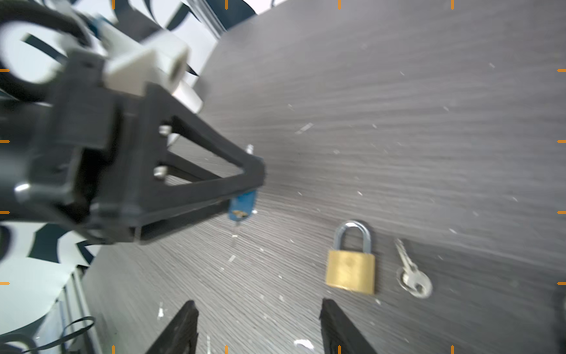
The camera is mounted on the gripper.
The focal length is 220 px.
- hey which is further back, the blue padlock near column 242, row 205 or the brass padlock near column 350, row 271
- The brass padlock
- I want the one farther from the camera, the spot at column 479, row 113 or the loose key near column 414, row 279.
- The spot at column 479, row 113
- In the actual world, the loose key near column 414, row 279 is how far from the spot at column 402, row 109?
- ~0.147m
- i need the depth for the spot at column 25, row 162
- ~0.081m
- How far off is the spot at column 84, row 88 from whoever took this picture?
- ~0.081m
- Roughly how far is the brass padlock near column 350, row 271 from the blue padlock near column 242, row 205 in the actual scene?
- ~0.097m
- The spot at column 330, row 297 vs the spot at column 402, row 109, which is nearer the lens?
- The spot at column 330, row 297
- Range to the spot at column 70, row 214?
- ~0.079m
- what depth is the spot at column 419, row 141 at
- ~0.204m
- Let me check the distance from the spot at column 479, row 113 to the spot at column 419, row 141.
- ~0.042m
